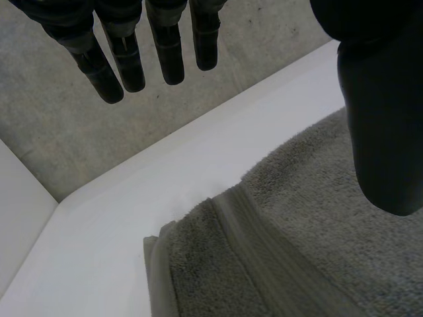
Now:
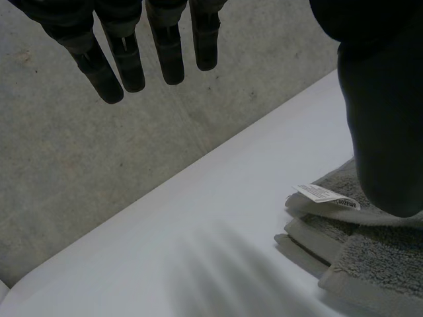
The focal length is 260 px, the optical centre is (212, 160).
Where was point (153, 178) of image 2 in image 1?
[187, 113]
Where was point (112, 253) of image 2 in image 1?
[154, 172]
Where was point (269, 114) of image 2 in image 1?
[310, 54]
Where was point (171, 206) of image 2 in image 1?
[210, 133]
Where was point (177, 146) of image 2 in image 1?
[213, 82]
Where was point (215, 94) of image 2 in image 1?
[255, 27]
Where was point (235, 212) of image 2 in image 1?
[281, 132]
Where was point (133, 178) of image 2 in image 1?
[169, 111]
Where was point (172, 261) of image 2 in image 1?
[219, 171]
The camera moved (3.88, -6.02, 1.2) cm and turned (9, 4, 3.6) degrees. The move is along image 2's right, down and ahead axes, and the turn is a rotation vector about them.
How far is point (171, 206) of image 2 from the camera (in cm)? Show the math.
Match in image 1: (210, 133)
Lens distortion: small
Without the rotation = (210, 133) rotated by (-9, -4, -3.6) degrees = (191, 175)
Parallax in y = 175 - 206 = -31 px
Pixels from centre = 175 - 160 = 15 px
Depth = (focal length * move down - pixels from centre * move ahead) / parallax = (260 * (-6.02) - 15 * 1.2) / (-31) = (-1565.2 - 18) / (-31) = -1583.2 / (-31) = 51.1 cm
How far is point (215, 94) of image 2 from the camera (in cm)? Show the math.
Match in image 1: (255, 27)
Lens distortion: small
Without the rotation = (255, 27) rotated by (-9, -4, -3.6) degrees = (228, 74)
Parallax in y = 74 - 94 = -20 px
Pixels from centre = 74 - 160 = -86 px
Depth = (focal length * move down - pixels from centre * move ahead) / parallax = (260 * (-6.02) - (-86) * 1.2) / (-20) = (-1565.2 - (-103.2)) / (-20) = -1462 / (-20) = 73.1 cm
